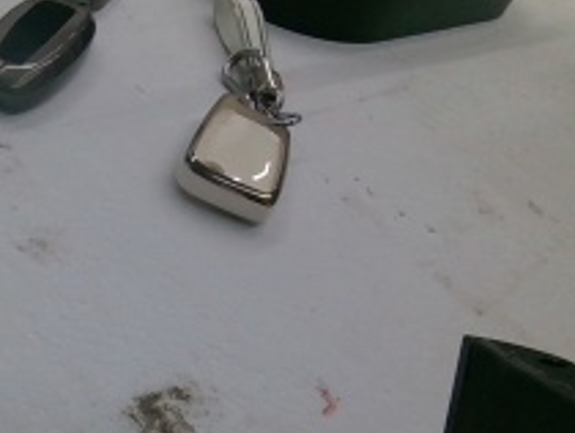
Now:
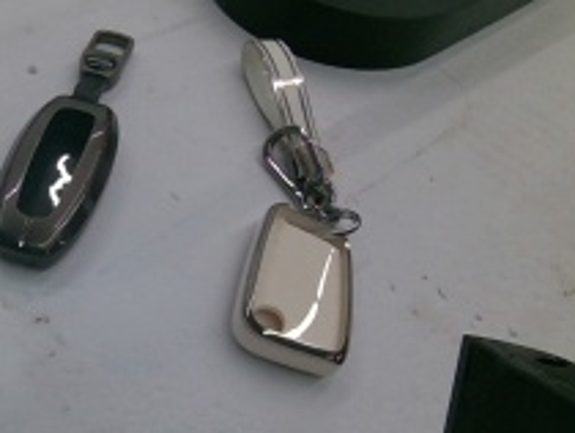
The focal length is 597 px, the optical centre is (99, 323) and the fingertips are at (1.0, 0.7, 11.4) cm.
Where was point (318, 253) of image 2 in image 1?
[261, 136]
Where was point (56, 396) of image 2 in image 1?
[7, 198]
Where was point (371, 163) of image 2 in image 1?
[318, 98]
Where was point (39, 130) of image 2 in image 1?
[24, 9]
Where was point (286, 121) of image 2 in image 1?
[245, 45]
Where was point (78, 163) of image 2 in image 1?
[54, 34]
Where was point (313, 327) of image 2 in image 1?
[248, 177]
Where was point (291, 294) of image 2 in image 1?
[232, 158]
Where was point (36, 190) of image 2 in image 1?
[14, 47]
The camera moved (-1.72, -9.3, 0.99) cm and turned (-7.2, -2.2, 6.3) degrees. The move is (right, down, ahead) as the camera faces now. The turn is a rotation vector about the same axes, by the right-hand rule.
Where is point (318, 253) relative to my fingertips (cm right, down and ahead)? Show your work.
Match in image 1: (261, 136)
Lens distortion: small
With the camera's turn undone = (261, 136) rotated by (7.2, 2.2, -6.3) degrees = (268, 28)
Shift in y = 28 - 253 = -225 px
Pixels from centre = 28 - 323 = -295 px
Depth = (focal length * move down - pixels from centre * move ahead) / shift = (597 * (-9.3) - (-295) * 0.99) / (-225) = (-5552.1 - (-292.05)) / (-225) = -5260.05 / (-225) = 23.4 cm
Right of the camera = (x - centre x) * depth / focal length = (318 - 99) * 23.4 / 597 = 8.6 cm
Down from the camera = (y - centre y) * depth / focal length = (253 - 323) * 23.4 / 597 = -2.7 cm
From the fingertips = (right, down, depth) - fingertips = (8.6, -2.7, 23.4) - (1.0, 0.7, 11.4) = (7.6, -3.4, 12.0) cm
Between the fingers? no
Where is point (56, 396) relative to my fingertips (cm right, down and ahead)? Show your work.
Match in image 1: (7, 198)
Lens distortion: small
With the camera's turn undone = (7, 198) rotated by (7.2, 2.2, -6.3) degrees = (10, 128)
Shift in y = 128 - 396 = -268 px
Pixels from centre = 128 - 323 = -195 px
Depth = (focal length * move down - pixels from centre * move ahead) / shift = (597 * (-9.3) - (-195) * 0.99) / (-268) = (-5552.1 - (-193.05)) / (-268) = -5359.05 / (-268) = 20.0 cm
Right of the camera = (x - centre x) * depth / focal length = (56 - 99) * 20.0 / 597 = -1.4 cm
Down from the camera = (y - centre y) * depth / focal length = (396 - 323) * 20.0 / 597 = 2.4 cm
From the fingertips = (right, down, depth) - fingertips = (-1.4, 2.4, 20.0) - (1.0, 0.7, 11.4) = (-2.4, 1.7, 8.6) cm
Between the fingers? no
